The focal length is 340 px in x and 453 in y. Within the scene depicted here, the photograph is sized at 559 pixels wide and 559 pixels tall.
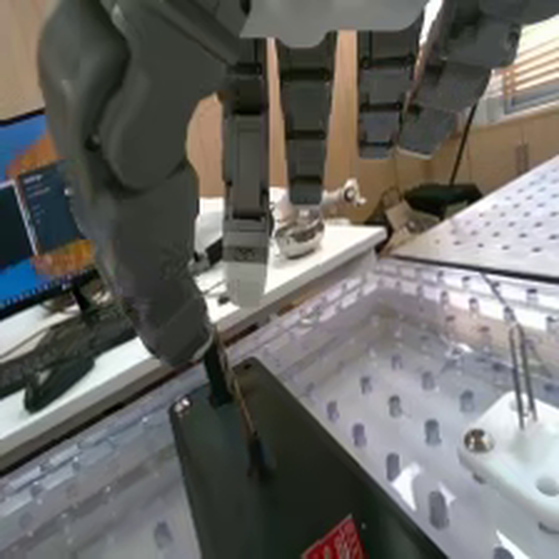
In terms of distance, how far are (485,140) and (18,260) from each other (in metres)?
2.840

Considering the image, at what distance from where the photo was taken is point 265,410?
199 mm

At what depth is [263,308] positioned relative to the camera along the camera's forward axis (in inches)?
24.80

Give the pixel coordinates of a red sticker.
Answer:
(335, 542)

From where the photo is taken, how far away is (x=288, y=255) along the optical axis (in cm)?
75.6

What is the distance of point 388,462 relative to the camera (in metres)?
0.153

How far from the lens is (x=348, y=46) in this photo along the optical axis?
2976 millimetres

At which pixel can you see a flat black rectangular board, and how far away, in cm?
(298,475), 15.1 cm

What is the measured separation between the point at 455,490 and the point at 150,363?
0.506m

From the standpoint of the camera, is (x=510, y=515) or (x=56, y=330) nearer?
(x=510, y=515)

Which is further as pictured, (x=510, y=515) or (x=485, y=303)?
(x=485, y=303)

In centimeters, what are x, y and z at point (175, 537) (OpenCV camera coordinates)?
(-5.0, 9.1, 15.8)

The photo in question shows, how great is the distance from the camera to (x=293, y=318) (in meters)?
0.321

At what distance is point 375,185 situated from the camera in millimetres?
3192

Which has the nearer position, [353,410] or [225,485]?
[225,485]

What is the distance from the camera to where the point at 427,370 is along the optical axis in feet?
0.651

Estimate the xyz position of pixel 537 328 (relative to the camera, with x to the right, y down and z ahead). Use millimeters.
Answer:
(149, 22, 198)

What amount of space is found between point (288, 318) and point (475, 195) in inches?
83.75

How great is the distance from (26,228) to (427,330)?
903mm
